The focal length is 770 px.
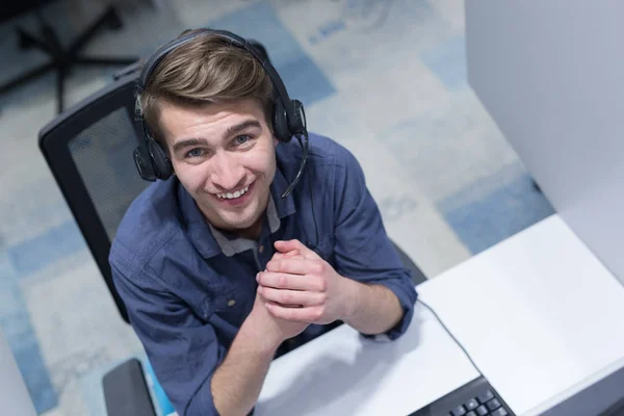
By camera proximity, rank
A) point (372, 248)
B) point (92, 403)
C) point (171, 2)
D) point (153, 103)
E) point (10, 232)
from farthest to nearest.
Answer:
point (171, 2), point (10, 232), point (92, 403), point (372, 248), point (153, 103)

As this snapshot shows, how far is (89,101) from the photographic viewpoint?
1.33 m

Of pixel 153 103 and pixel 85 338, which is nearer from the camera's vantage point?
pixel 153 103

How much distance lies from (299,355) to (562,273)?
464mm

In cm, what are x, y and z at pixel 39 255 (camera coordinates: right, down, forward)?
(-87, 15, 244)

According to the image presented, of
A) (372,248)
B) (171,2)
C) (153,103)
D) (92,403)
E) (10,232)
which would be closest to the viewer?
(153,103)

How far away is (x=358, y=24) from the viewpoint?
114 inches

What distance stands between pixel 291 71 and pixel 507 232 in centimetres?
102

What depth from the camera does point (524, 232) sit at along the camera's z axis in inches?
53.3

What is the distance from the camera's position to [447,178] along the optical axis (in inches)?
93.1

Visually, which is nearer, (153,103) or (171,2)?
(153,103)

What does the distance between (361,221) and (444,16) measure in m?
1.75

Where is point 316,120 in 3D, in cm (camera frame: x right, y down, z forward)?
(2, -30, 261)

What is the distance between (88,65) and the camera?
2959 millimetres

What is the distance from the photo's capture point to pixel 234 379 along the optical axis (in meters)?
1.16

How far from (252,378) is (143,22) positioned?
230 centimetres

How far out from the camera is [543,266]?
1.30 m

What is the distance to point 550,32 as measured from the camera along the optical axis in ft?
4.23

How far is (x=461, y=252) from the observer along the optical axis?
2.21 m

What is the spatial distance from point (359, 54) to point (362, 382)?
1771 millimetres

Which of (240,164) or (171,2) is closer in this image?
(240,164)

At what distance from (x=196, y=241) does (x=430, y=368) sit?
0.42 metres

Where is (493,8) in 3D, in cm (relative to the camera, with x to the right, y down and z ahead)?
(36, -39, 151)
